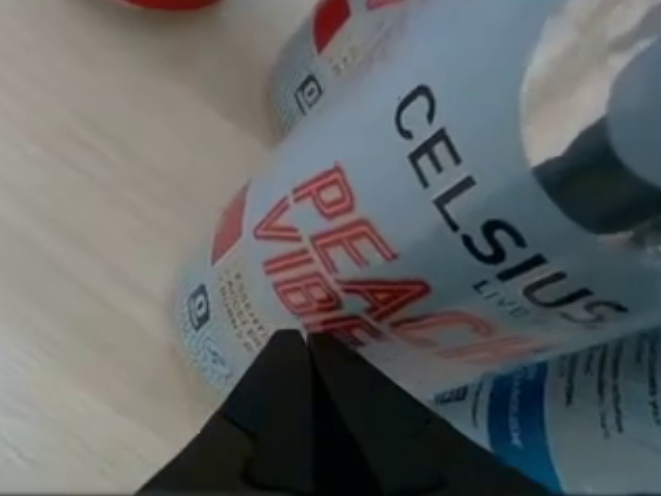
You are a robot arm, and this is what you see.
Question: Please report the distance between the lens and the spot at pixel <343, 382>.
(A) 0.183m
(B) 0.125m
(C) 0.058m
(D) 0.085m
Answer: D

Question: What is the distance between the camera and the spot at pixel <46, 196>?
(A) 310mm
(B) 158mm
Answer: B

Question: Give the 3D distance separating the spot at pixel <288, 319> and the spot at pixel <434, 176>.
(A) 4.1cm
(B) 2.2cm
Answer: A

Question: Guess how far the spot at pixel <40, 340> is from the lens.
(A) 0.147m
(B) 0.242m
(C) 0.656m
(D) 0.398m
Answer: A

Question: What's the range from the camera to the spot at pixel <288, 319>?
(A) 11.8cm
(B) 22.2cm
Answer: A

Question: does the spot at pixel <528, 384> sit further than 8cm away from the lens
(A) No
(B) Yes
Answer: B

